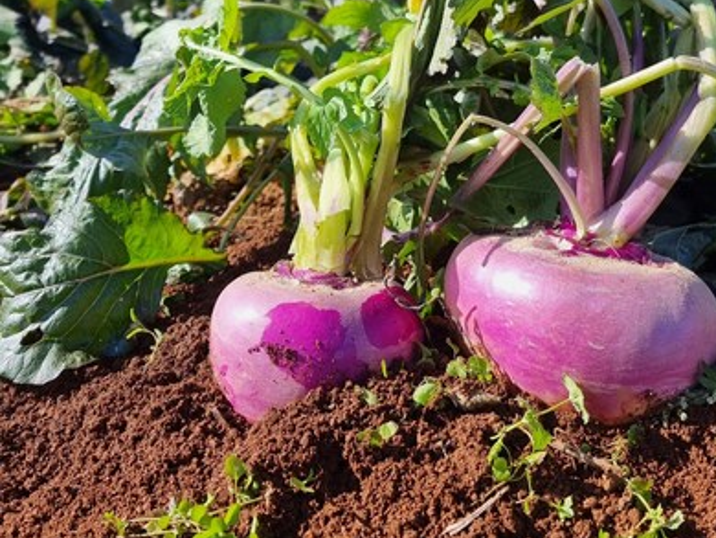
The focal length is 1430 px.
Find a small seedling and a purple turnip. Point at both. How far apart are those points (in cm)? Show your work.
Small seedling: at (206, 522), depth ≈ 65.2 cm
Purple turnip: at (595, 246), depth ≈ 73.4 cm
Difference across the image ≈ 22.0 cm
Depth difference = 73.4 - 65.2 = 8.2 cm
Straight-line distance = √(difference across the image² + depth difference²) = √(22.0² + 8.2²) = 23.5 cm
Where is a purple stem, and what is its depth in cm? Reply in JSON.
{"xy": [652, 179], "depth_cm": 75.1}
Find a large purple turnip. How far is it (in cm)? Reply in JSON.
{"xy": [584, 318], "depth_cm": 68.8}
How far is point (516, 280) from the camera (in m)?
0.70
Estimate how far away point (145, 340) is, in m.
0.82
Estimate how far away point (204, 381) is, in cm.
76.5
